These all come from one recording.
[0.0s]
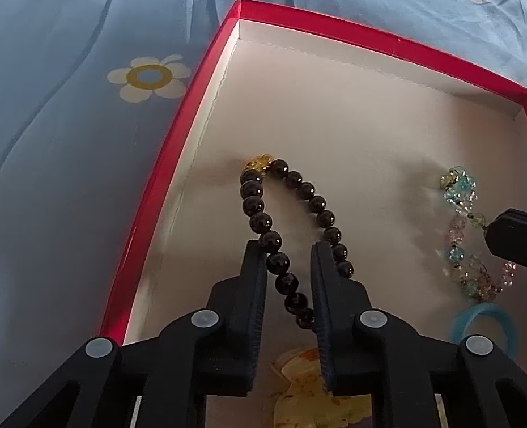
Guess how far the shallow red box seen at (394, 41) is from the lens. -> 6.9 in.
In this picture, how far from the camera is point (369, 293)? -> 5.4 in.
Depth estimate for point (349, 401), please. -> 3.9 in.
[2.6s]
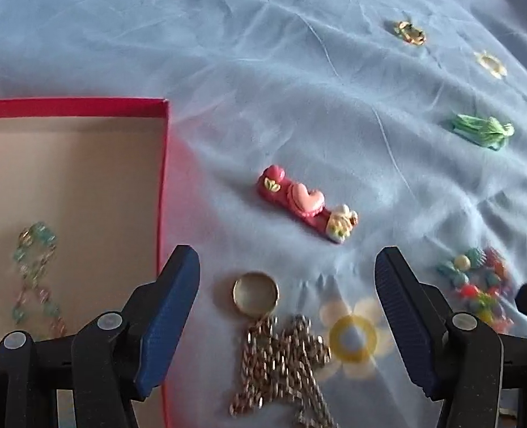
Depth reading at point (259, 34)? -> 9.5 in.
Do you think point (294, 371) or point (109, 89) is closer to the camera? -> Point (294, 371).
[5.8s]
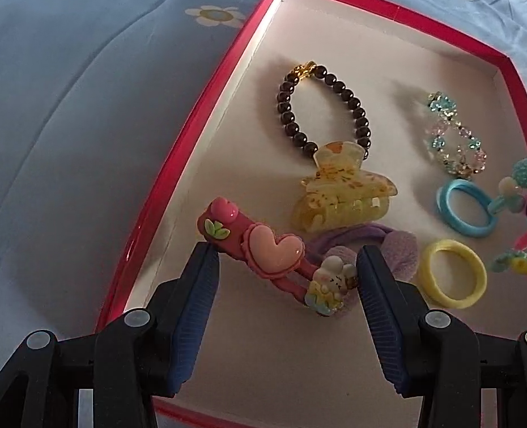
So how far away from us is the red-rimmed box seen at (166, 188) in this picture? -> 5.1 in.
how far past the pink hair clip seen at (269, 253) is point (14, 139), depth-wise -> 1.3 in.
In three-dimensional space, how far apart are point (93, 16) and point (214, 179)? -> 7.0 in.
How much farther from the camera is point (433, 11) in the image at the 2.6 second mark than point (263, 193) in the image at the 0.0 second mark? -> 6.9 in.
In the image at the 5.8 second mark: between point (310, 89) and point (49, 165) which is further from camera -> Point (310, 89).
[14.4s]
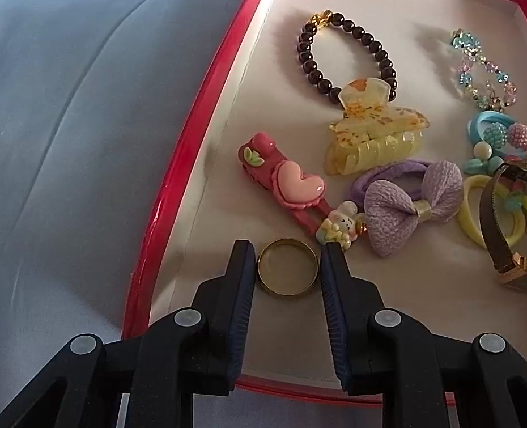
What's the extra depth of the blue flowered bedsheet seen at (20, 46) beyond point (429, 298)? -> 2.7 in.
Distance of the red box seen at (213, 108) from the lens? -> 5.5 in.
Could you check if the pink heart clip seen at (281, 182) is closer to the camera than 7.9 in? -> Yes.
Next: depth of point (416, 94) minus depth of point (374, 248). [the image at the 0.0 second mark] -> 1.6 in.
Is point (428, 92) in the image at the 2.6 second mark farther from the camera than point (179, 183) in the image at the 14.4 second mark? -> Yes.
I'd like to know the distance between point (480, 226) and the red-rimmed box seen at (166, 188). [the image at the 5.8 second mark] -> 6.5 in.
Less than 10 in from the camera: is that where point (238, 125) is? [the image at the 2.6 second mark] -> Yes.
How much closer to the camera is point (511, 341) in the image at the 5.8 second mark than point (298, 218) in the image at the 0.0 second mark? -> 3.1 in.
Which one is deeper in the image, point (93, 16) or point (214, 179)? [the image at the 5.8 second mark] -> Point (93, 16).
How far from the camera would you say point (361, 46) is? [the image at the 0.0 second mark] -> 7.1 in.
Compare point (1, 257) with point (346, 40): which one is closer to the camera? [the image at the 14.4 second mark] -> Point (1, 257).
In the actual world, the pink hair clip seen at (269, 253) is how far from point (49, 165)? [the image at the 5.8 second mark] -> 4.4 in.
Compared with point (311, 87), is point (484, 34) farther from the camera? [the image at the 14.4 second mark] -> Yes.
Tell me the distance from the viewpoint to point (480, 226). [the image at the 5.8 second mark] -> 6.7 in.
